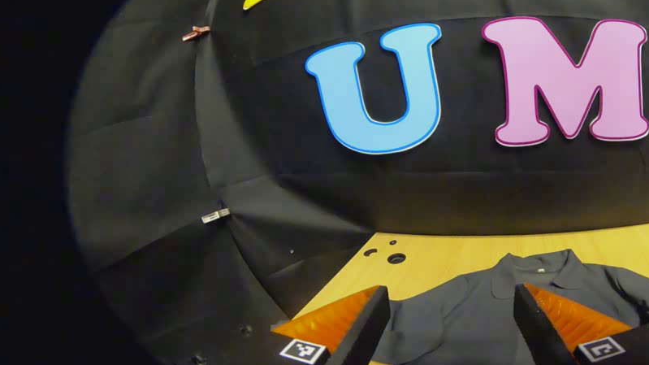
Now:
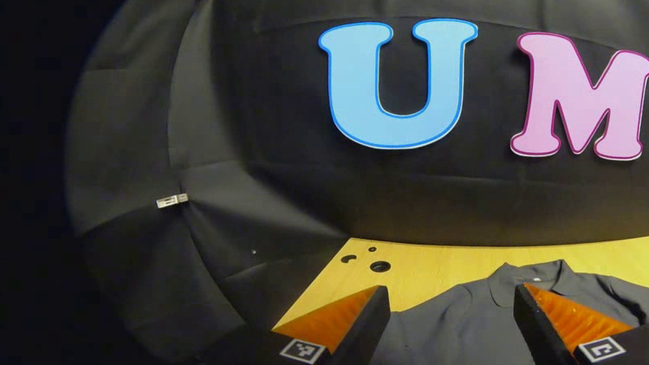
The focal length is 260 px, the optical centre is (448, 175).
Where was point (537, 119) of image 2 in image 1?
[519, 108]
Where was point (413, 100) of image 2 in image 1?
[395, 106]
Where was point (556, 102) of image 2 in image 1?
[537, 88]
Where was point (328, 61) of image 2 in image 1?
[317, 83]
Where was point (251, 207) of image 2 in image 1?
[284, 214]
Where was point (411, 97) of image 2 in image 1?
[393, 104]
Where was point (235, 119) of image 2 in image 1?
[257, 142]
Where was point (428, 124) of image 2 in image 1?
[413, 127]
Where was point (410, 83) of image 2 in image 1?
[390, 91]
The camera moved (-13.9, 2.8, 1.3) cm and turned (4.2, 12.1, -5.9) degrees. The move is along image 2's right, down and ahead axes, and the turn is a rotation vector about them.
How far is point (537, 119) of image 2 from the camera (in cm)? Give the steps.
In image 1: (519, 108)
Lens distortion: too large to triangulate
Estimated depth ≈ 52.3 cm
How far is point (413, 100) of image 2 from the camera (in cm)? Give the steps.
In image 1: (395, 106)
Lens distortion: too large to triangulate
Estimated depth ≈ 51.3 cm
